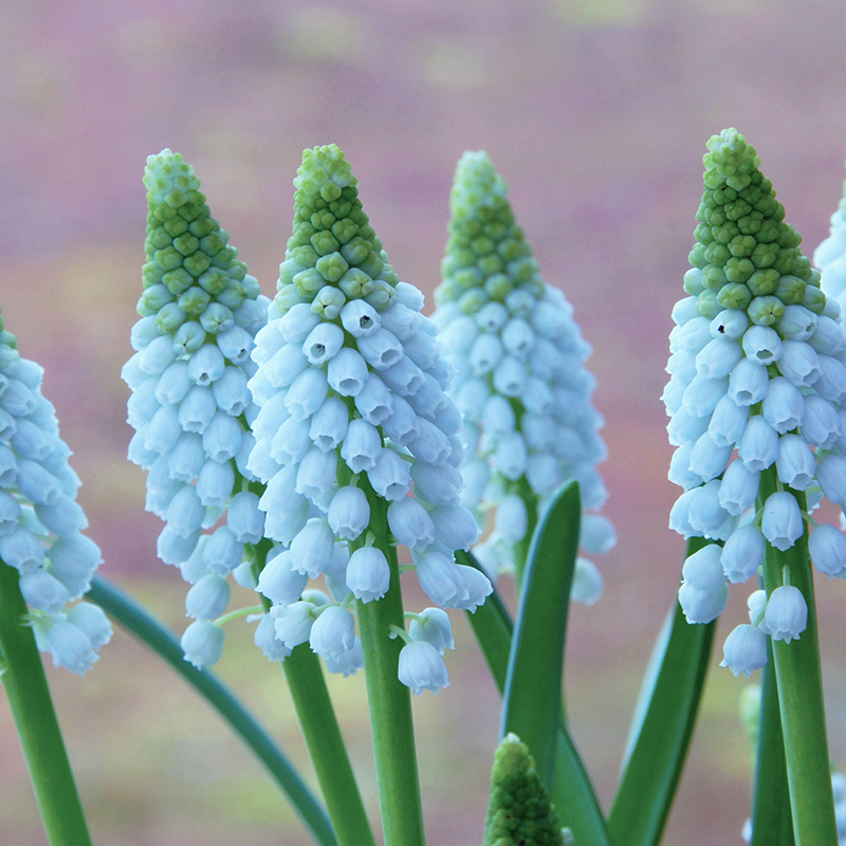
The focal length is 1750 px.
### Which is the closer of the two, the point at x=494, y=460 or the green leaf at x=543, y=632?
The green leaf at x=543, y=632

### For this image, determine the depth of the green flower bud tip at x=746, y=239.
Approximately 0.167 meters

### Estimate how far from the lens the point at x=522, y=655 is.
Approximately 0.188 meters

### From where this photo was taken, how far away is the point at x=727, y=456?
Approximately 0.172 meters

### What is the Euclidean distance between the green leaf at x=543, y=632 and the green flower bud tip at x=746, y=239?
Approximately 0.049 meters

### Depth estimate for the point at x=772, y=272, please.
Approximately 0.168 meters

